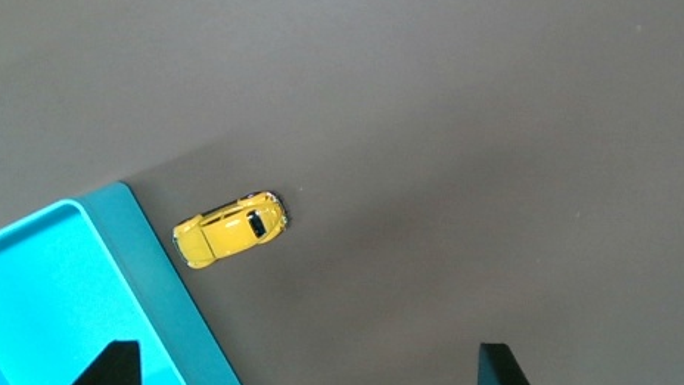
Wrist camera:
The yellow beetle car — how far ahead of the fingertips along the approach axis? ~0.357 m
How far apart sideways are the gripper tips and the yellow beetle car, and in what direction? Left by 0.083 m
